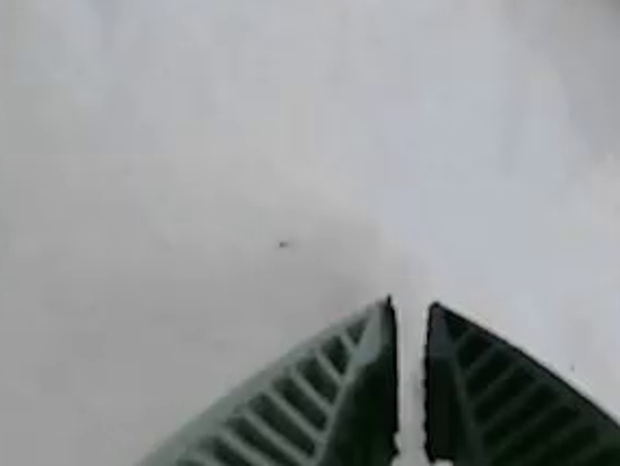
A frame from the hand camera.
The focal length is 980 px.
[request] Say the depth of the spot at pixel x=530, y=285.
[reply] Around 15.4 cm.
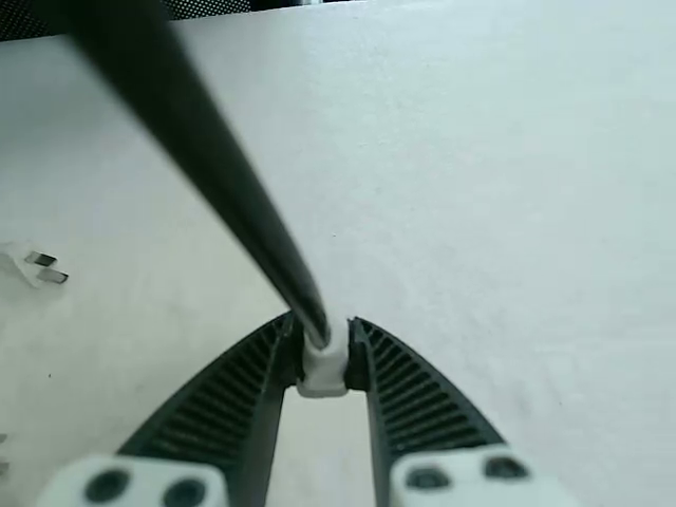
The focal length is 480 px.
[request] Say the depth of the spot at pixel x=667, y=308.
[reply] Around 22.1 cm.
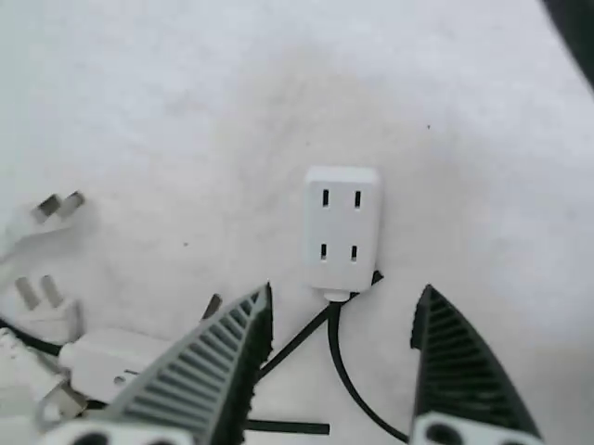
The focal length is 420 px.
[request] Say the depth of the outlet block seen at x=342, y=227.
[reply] Around 17.1 cm.
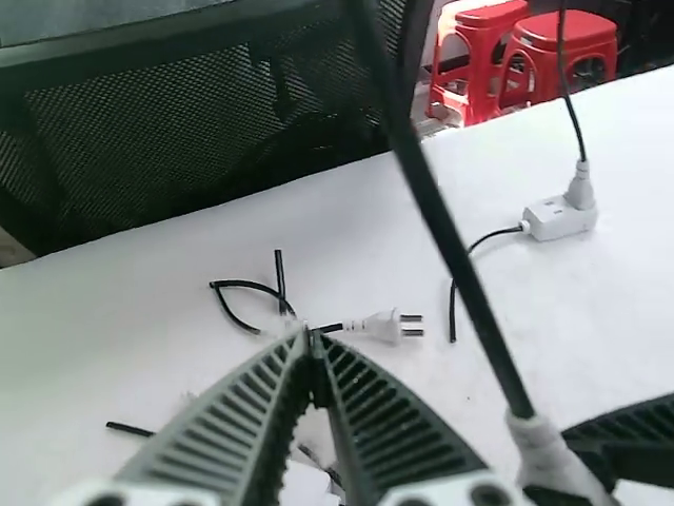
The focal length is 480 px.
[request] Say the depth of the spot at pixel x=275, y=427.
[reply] Around 9.8 cm.
